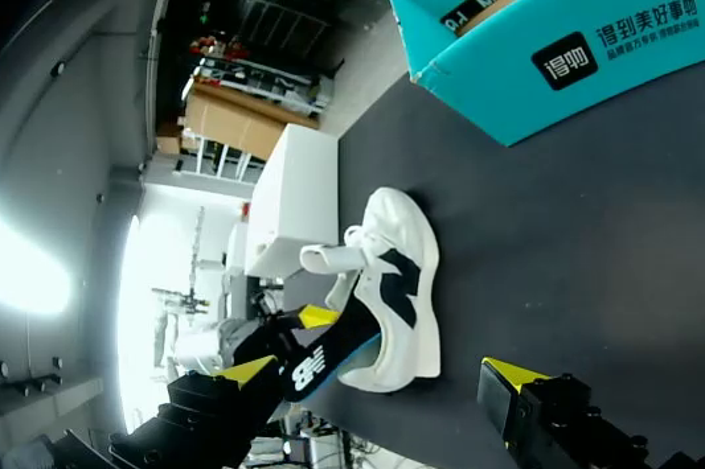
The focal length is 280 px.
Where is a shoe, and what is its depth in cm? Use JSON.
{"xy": [386, 262], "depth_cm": 34.1}
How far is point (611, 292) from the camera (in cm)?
19.0
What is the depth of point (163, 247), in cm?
367.0
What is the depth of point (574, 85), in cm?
17.9
